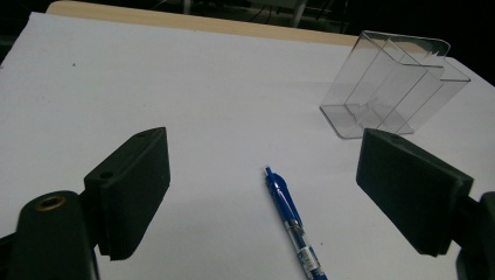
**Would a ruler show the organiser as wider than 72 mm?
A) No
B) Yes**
B

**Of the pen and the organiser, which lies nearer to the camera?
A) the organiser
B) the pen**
B

